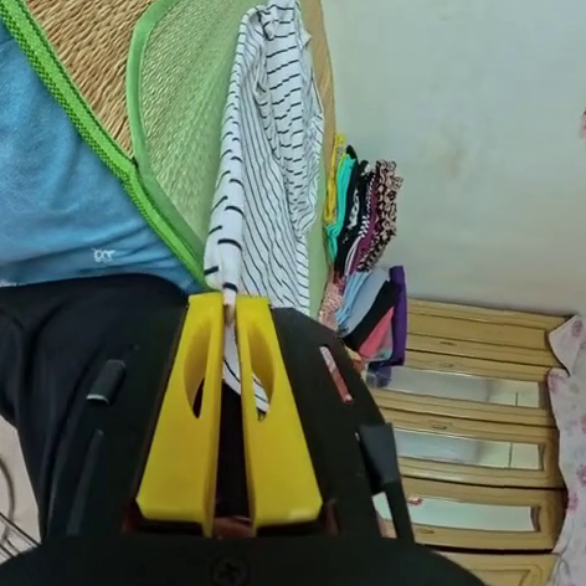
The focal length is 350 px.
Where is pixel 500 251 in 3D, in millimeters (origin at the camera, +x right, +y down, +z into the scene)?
(1148, -232, 1760)

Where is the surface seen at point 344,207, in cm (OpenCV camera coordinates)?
(18.3, -29.3, 120.1)

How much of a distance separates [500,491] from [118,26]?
2.48 meters

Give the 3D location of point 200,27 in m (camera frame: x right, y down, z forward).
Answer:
(-0.076, -0.253, 0.269)

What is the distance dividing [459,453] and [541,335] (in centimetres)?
94.5

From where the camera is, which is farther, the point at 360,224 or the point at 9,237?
the point at 360,224

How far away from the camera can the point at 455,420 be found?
1.96 m

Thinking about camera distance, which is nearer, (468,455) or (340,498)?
(340,498)

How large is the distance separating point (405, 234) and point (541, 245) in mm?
763

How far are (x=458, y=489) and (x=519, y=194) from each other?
5.316ft

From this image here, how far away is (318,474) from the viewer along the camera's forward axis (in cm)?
6.8

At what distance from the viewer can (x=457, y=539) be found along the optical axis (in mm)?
1571

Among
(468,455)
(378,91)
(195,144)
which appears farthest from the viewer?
(468,455)

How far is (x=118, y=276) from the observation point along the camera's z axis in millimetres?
348

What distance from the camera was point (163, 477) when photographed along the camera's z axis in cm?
6.1

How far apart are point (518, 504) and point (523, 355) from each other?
3.010 ft

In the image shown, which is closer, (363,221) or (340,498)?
(340,498)

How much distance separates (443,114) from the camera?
3.778 ft

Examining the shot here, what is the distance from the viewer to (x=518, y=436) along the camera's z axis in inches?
72.46

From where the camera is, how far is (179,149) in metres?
0.26

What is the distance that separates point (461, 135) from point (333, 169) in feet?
1.74

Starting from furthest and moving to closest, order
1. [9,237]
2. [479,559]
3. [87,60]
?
[479,559] → [9,237] → [87,60]

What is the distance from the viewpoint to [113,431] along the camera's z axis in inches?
2.66
